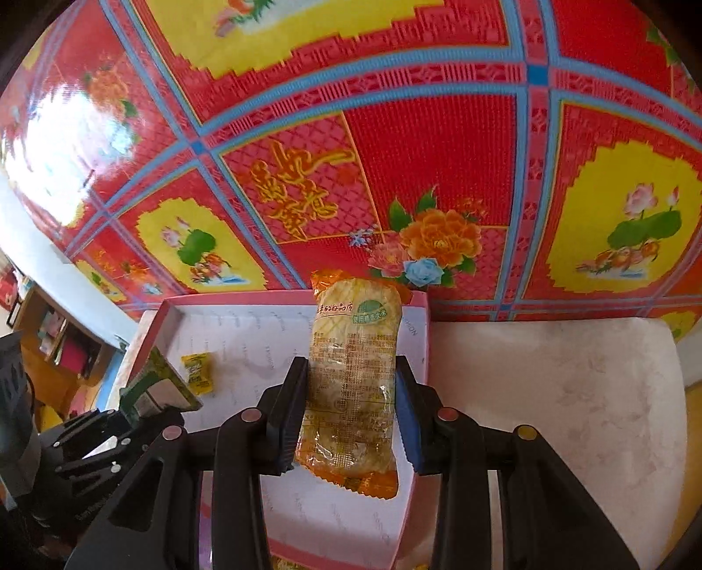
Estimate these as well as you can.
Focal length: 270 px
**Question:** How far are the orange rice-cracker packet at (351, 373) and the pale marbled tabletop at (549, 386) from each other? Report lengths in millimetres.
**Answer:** 130

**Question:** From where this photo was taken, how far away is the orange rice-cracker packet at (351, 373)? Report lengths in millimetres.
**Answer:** 102

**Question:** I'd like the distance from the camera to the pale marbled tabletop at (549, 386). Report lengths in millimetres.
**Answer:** 129

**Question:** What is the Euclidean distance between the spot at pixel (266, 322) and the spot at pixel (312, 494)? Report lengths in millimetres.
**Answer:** 146

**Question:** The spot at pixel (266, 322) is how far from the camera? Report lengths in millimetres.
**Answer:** 227

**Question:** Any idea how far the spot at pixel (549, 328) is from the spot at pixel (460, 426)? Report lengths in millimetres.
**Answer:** 137

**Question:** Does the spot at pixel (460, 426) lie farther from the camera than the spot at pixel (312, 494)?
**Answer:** nope

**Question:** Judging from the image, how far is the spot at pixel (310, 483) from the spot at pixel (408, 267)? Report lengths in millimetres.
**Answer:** 147

